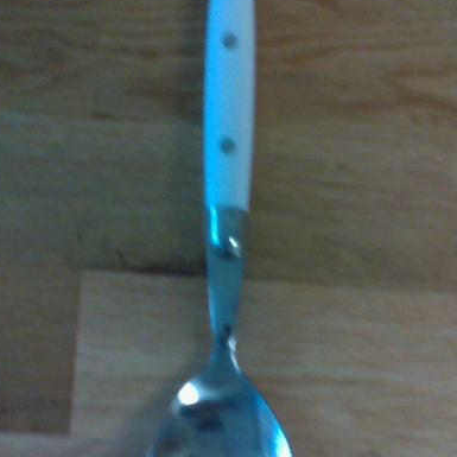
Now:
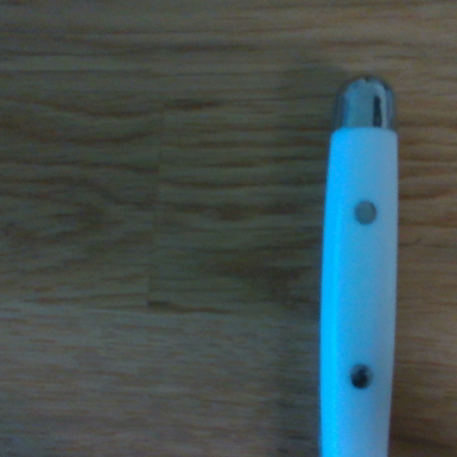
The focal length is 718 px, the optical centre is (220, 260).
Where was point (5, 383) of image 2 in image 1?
[0, 167]
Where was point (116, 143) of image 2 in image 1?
[73, 8]
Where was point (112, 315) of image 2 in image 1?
[71, 123]
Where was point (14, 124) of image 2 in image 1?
out of view
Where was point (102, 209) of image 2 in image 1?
[64, 53]
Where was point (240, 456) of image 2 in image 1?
[156, 214]
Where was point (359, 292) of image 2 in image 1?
[228, 97]
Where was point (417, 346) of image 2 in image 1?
[274, 143]
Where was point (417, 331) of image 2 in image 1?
[274, 133]
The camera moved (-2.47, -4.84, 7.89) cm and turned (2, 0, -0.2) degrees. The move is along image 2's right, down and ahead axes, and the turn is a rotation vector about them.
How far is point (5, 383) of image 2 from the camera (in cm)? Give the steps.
Match in image 1: (0, 167)
Lens distortion: small
Without the rotation = (0, 167) rotated by (-2, 0, 0.2) degrees = (1, 192)
Shift in y = 192 - 383 = -191 px
Pixels from centre = 192 - 260 = -68 px
Depth = (focal length * move down - pixels from centre * move ahead) / shift = (718 * (-4.84) - (-68) * 7.89) / (-191) = (-3475.12 - (-536.52)) / (-191) = -2938.6 / (-191) = 15.4 cm
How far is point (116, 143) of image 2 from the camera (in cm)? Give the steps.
Match in image 1: (73, 8)
Lens distortion: small
Without the rotation = (73, 8) rotated by (-2, 0, 0.2) degrees = (76, 35)
Shift in y = 35 - 143 = -108 px
Pixels from centre = 35 - 260 = -225 px
Depth = (focal length * move down - pixels from centre * move ahead) / shift = (718 * (-4.84) - (-225) * 7.89) / (-108) = (-3475.12 - (-1775.25)) / (-108) = -1699.87 / (-108) = 15.7 cm
